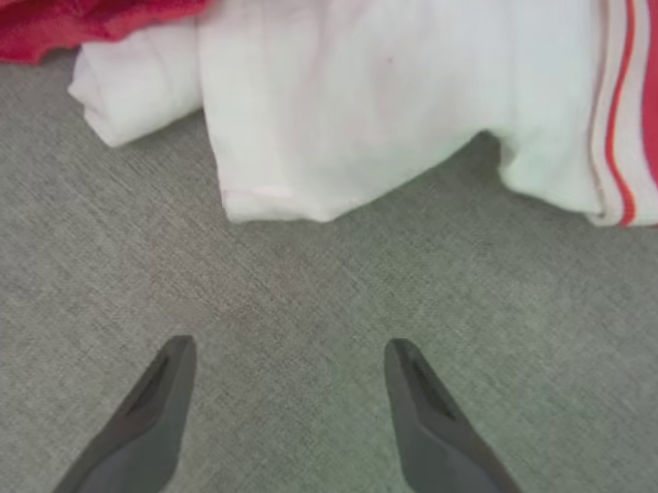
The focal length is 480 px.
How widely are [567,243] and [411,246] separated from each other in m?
0.05

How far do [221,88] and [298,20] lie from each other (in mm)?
24

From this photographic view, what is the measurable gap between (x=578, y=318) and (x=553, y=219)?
3.0 cm

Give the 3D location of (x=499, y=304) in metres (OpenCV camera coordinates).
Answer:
(0.049, 0.017, 0.145)

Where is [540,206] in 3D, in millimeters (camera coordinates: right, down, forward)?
(63, -12, 151)

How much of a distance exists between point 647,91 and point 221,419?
0.13 meters

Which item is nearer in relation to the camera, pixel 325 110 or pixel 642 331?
pixel 325 110

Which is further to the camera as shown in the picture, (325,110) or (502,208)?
(502,208)

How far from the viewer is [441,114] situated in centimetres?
10.4

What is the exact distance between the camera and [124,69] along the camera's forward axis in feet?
0.38

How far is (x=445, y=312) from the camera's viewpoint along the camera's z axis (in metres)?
0.14

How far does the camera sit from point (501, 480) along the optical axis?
73 millimetres

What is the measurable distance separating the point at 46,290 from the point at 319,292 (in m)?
0.08

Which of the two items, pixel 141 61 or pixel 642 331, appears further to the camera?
pixel 642 331

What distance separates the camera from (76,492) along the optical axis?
0.211 feet

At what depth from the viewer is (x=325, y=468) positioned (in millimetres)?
132

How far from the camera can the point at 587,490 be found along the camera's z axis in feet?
0.46

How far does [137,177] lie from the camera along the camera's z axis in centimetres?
13.6

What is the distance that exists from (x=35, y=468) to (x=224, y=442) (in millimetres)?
53

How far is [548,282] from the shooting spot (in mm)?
148

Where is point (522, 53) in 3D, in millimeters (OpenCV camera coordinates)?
(40, -40, 106)
